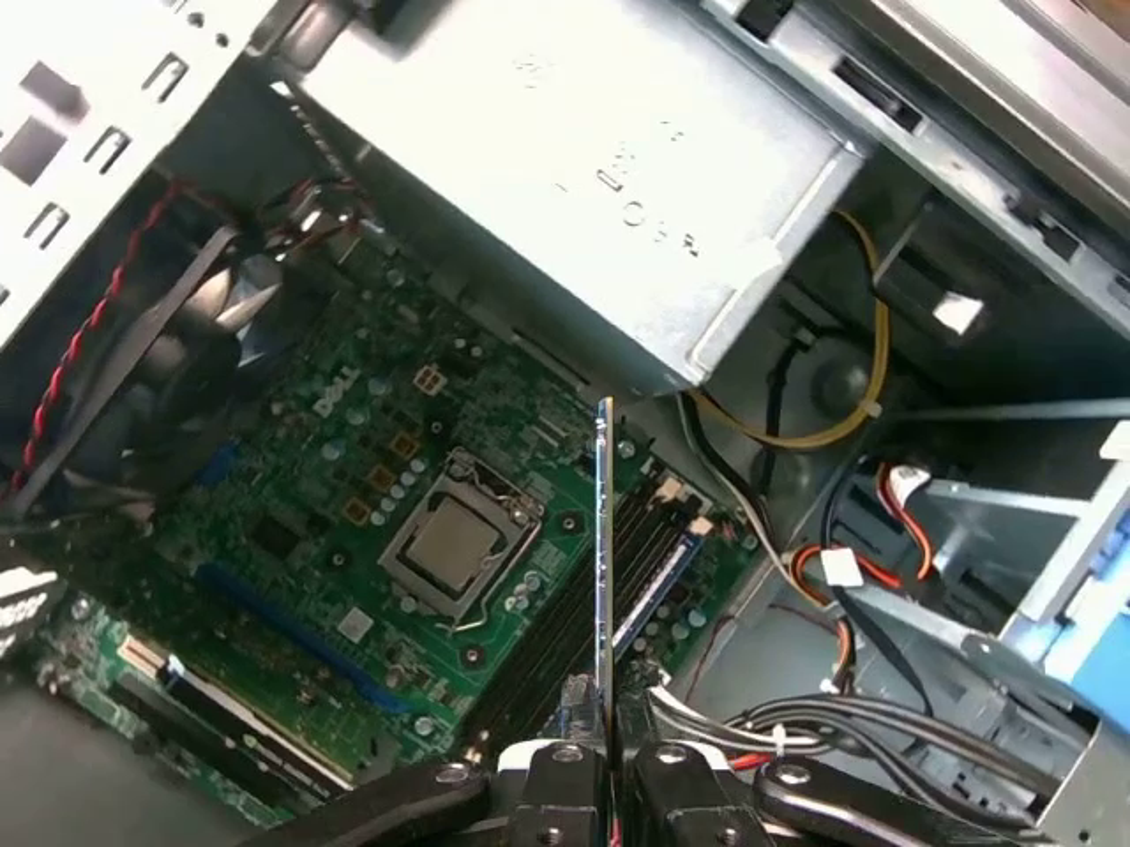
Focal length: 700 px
object width the CPU socket at pixel (477, 521): 5 centimeters
the CPU socket at pixel (477, 521) distance from lens: 32 centimeters
distance from the blue strip at pixel (209, 574) to the CPU socket at pixel (477, 521): 12 centimeters
